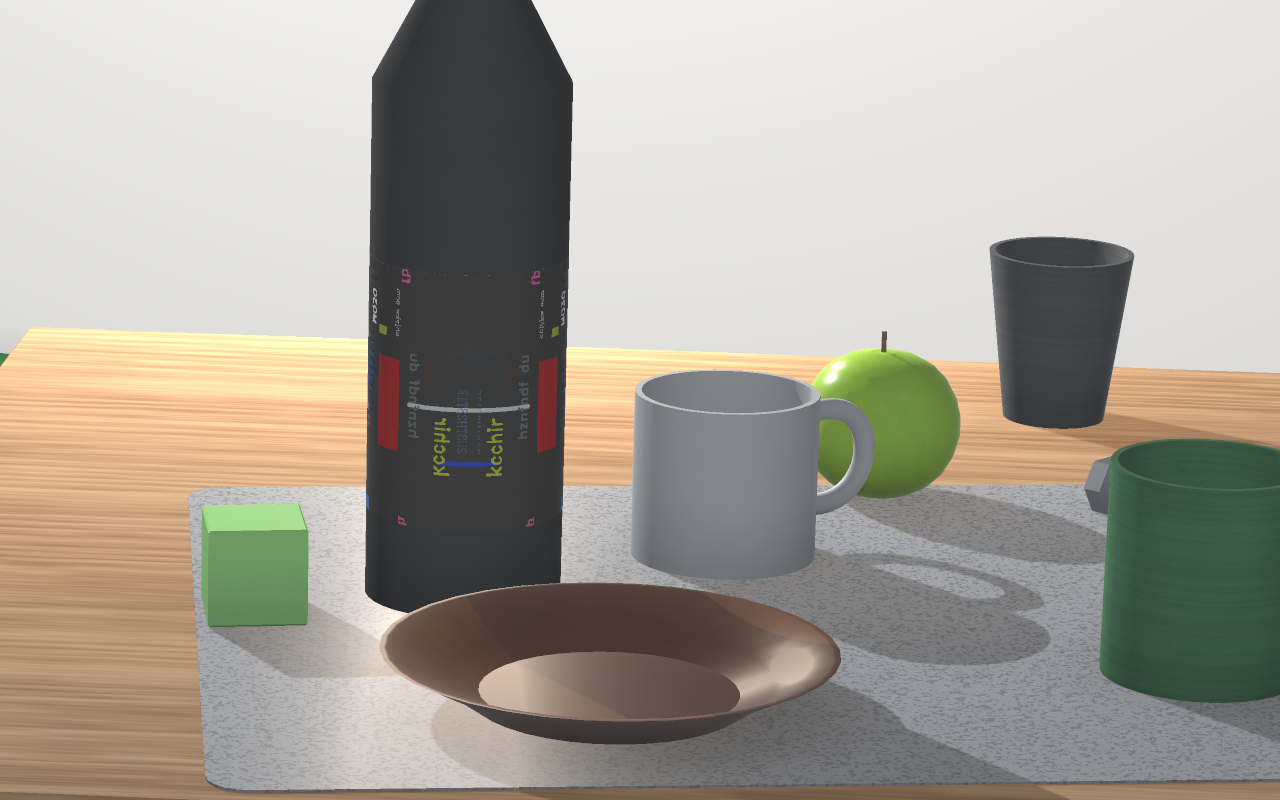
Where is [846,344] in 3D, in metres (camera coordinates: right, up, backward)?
(0.261, 0.070, -5.600)

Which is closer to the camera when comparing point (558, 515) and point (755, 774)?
point (755, 774)

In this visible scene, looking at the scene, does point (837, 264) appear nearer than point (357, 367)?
No

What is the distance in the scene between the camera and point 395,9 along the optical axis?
18.710ft

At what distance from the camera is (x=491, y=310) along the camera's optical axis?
1.921 m

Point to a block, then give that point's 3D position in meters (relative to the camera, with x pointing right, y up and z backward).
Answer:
(254, 565), at (-0.167, -0.072, -1.926)

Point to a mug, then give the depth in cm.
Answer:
(734, 472), 201.1 cm

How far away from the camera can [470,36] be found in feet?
6.243

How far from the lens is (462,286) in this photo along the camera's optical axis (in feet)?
6.287

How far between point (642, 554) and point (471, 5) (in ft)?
0.941

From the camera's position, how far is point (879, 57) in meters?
5.501

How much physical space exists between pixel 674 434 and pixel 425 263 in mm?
164

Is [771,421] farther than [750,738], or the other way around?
[771,421]

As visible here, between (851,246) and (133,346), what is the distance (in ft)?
10.461

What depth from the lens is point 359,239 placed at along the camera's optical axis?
5.792m

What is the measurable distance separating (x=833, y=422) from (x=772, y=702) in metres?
0.377

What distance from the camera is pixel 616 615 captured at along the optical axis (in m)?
1.918

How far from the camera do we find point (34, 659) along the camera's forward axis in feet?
6.176

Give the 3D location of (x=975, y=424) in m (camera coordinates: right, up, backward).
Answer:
(0.175, -0.013, -2.318)
